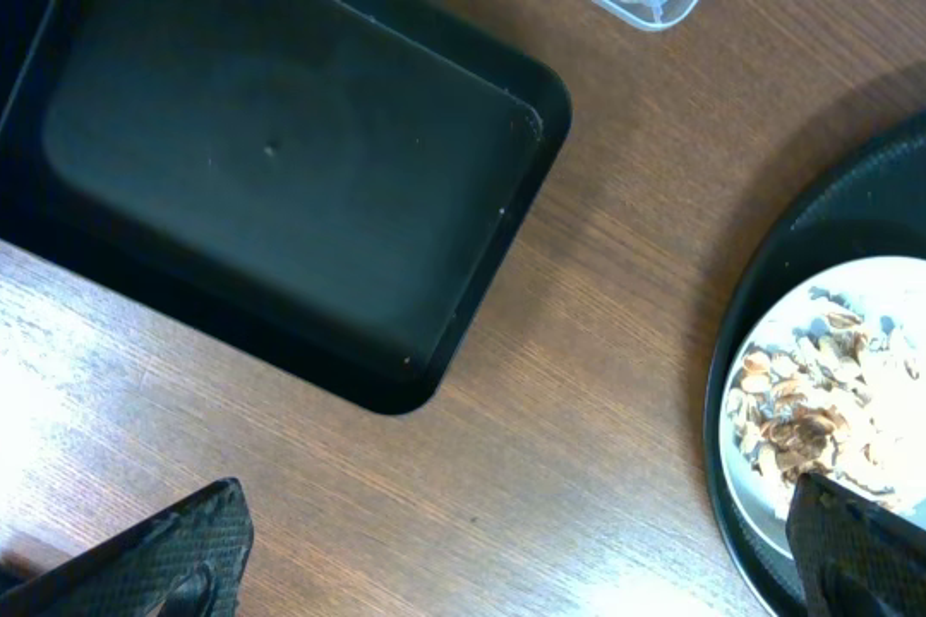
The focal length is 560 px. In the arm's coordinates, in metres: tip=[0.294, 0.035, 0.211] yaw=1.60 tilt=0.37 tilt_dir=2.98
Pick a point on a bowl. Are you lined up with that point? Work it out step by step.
Bowl: at (906, 292)
Going straight down, the gripper lands at: (493, 332)
Offset right in the image ≈ 0.240 m
Offset up in the image ≈ 0.025 m
Image right, in the arm's axes = (cos(yaw), sin(yaw)) = (cos(1.60), sin(1.60)) = (-0.029, 1.000)
Image up, in the arm's axes = (-sin(yaw), cos(yaw)) = (-1.000, -0.029)
Move = offset right * image right + offset up * image up = 0.240 * (-0.029, 1.000) + 0.025 * (-1.000, -0.029) = (-0.032, 0.239) m
Target = tip + move = (0.294, 0.035) + (-0.032, 0.239) = (0.262, 0.274) m
Distance to move = sqrt((-0.032)^2 + 0.239^2) = 0.241 m
Lined up (within 0.02 m)? 0.241 >= 0.02, so no
